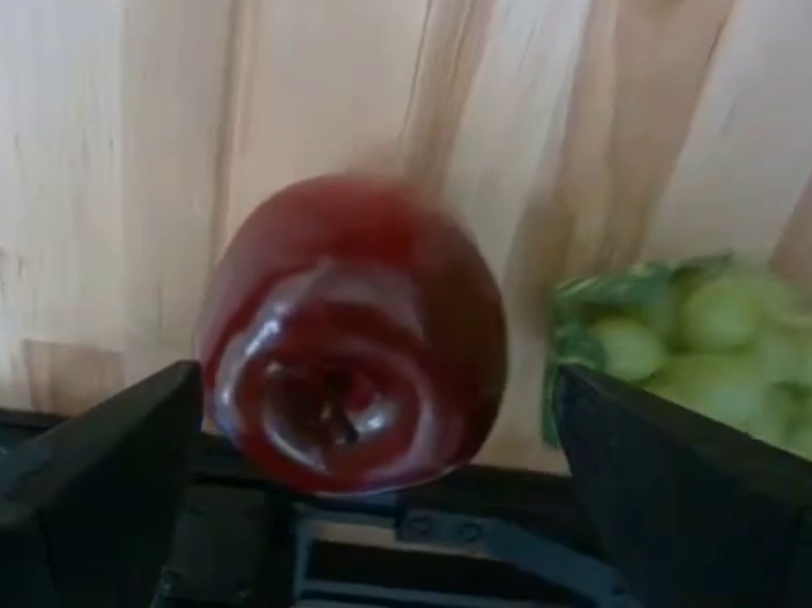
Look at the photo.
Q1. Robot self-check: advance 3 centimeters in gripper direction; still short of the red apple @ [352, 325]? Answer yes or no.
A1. Yes

